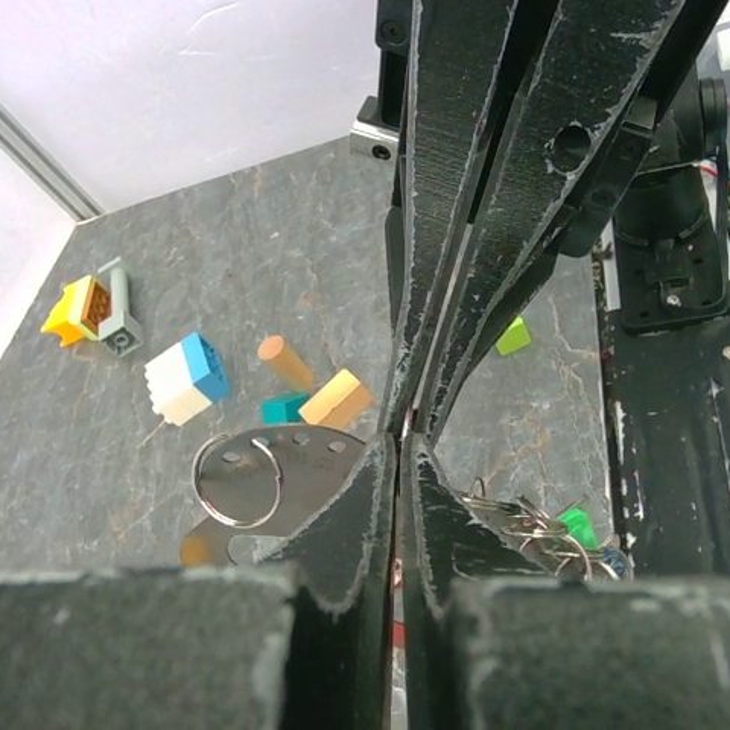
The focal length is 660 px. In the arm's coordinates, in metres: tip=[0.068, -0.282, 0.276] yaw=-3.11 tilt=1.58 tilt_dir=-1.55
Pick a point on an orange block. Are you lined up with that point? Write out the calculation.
Orange block: at (341, 399)
Where the gripper would land if it went straight down: (611, 706)
Offset right in the image ≈ -0.150 m
Offset up in the image ≈ 0.221 m
Image right, in the arm's axes = (cos(yaw), sin(yaw)) = (cos(-3.11), sin(-3.11)) = (-1.000, -0.032)
Image up, in the arm's axes = (-sin(yaw), cos(yaw)) = (0.032, -1.000)
Move = offset right × image right + offset up × image up = -0.150 × (-1.000, -0.032) + 0.221 × (0.032, -1.000) = (0.157, -0.216) m
Target = tip + move = (0.068, -0.282) + (0.157, -0.216) = (0.225, -0.498) m
Length of the move = √(0.157² + (-0.216)²) = 0.267 m
Lined up (within 0.02 m)? 0.267 ≥ 0.02, so no
